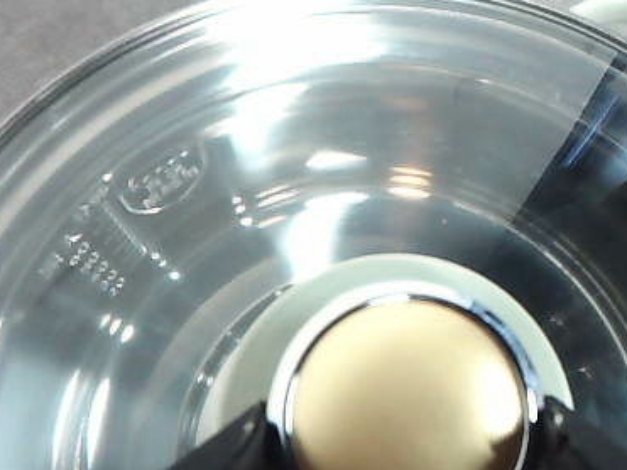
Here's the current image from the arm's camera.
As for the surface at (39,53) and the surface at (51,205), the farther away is the surface at (39,53).
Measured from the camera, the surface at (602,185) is 21.3 cm away.
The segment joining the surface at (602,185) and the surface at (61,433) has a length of 16.7 cm.
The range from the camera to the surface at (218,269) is 23.9 cm.
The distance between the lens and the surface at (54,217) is 20.6 cm.
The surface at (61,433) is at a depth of 22.1 cm.
